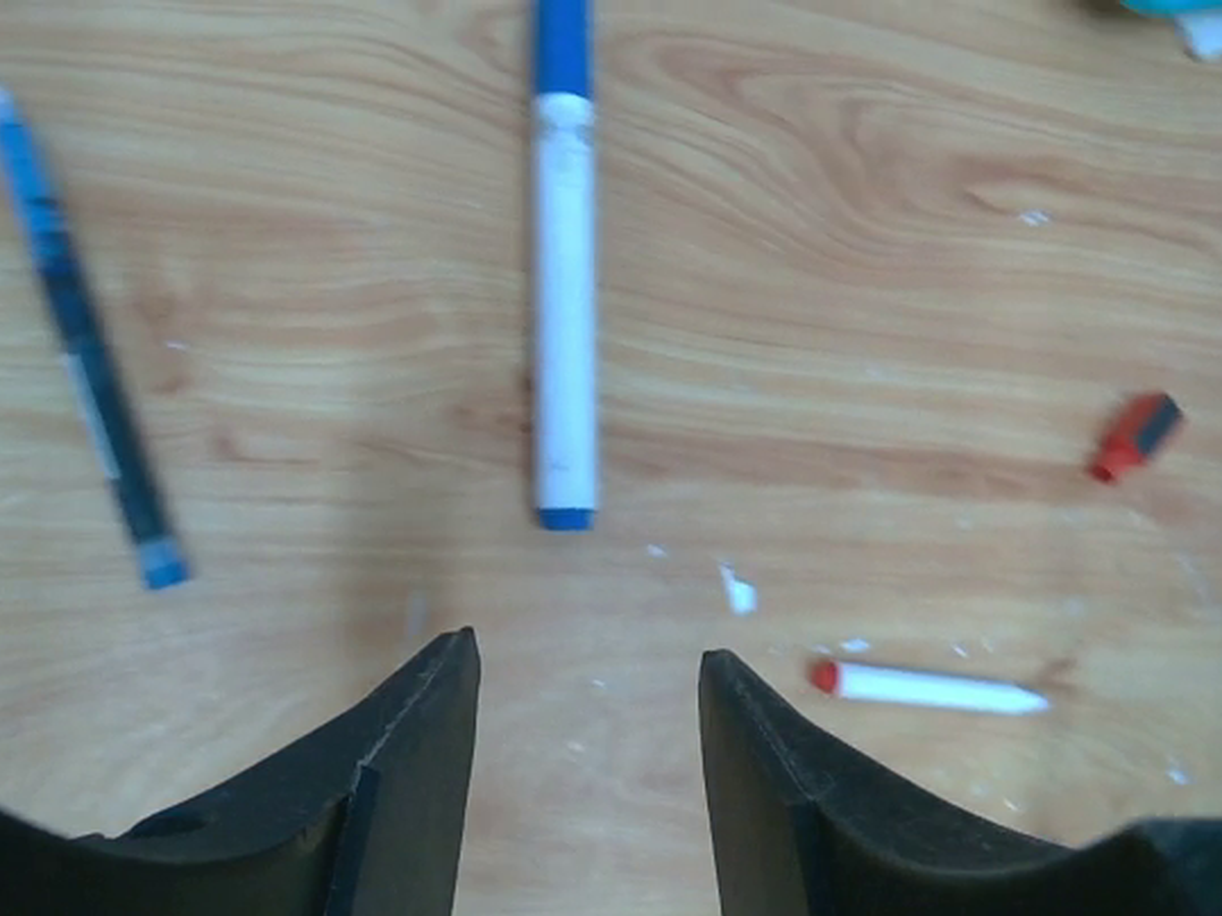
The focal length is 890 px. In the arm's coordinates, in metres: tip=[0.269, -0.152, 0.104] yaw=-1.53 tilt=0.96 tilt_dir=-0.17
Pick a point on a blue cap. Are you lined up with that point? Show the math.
Blue cap: at (572, 73)
Where the gripper would land if it went straight down: (490, 638)
Gap right in the picture ≈ 0.012 m
Gap up in the picture ≈ 0.147 m
Picture right, in the arm's axes = (cos(yaw), sin(yaw)) = (cos(-1.53), sin(-1.53)) = (0.041, -0.999)
Picture up, in the arm's axes = (-sin(yaw), cos(yaw)) = (0.999, 0.041)
Move = gap right · picture right + gap up · picture up = 0.012 · (0.041, -0.999) + 0.147 · (0.999, 0.041) = (0.147, -0.006) m
Goal = tip + move = (0.269, -0.152) + (0.147, -0.006) = (0.416, -0.158) m
Distance to move = √(0.147² + (-0.006)²) = 0.147 m
Lined up (within 0.02 m)? 0.147 ≥ 0.02, so no
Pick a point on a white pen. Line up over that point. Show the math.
White pen: at (563, 159)
Where the gripper would land if it went straight down: (490, 638)
Gap right in the picture ≈ 0.011 m
Gap up in the picture ≈ 0.124 m
Picture right, in the arm's axes = (cos(yaw), sin(yaw)) = (cos(-1.53), sin(-1.53)) = (0.041, -0.999)
Picture up, in the arm's axes = (-sin(yaw), cos(yaw)) = (0.999, 0.041)
Move = gap right · picture right + gap up · picture up = 0.011 · (0.041, -0.999) + 0.124 · (0.999, 0.041) = (0.124, -0.006) m
Goal = tip + move = (0.269, -0.152) + (0.124, -0.006) = (0.393, -0.158) m
Distance to move = √(0.124² + (-0.006)²) = 0.124 m
Lined up to begin with (within 0.02 m)? 0.124 ≥ 0.02, so no
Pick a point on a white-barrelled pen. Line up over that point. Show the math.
White-barrelled pen: at (839, 679)
Where the gripper would land if it went straight down: (490, 638)
Gap right in the picture ≈ 0.101 m
Gap up in the picture ≈ -0.010 m
Picture right, in the arm's axes = (cos(yaw), sin(yaw)) = (cos(-1.53), sin(-1.53)) = (0.041, -0.999)
Picture up, in the arm's axes = (-sin(yaw), cos(yaw)) = (0.999, 0.041)
Move = gap right · picture right + gap up · picture up = 0.101 · (0.041, -0.999) + (-0.010) · (0.999, 0.041) = (-0.006, -0.101) m
Goal = tip + move = (0.269, -0.152) + (-0.006, -0.101) = (0.263, -0.253) m
Distance to move = √((-0.006)² + (-0.101)²) = 0.101 m
Lined up to begin with (within 0.02 m)? 0.101 ≥ 0.02, so no
